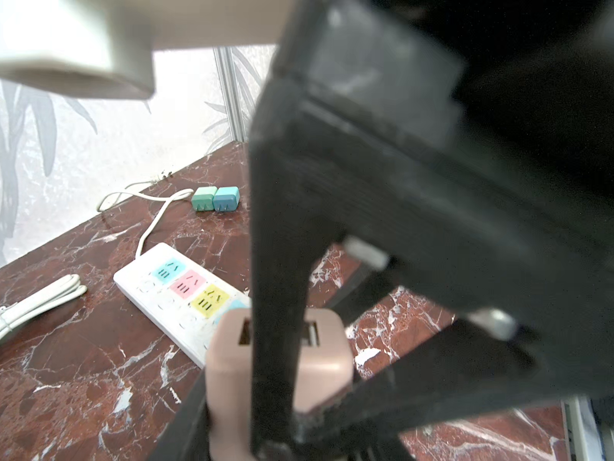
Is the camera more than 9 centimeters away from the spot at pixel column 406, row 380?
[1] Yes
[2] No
2

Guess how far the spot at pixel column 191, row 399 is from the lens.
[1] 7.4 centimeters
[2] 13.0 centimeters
1

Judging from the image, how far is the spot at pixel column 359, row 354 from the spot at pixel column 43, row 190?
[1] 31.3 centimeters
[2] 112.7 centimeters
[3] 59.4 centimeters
3

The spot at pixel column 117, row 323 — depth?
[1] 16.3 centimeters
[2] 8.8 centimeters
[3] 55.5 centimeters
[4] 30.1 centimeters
4

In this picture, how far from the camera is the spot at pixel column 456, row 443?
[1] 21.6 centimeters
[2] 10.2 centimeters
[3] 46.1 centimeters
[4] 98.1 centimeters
1

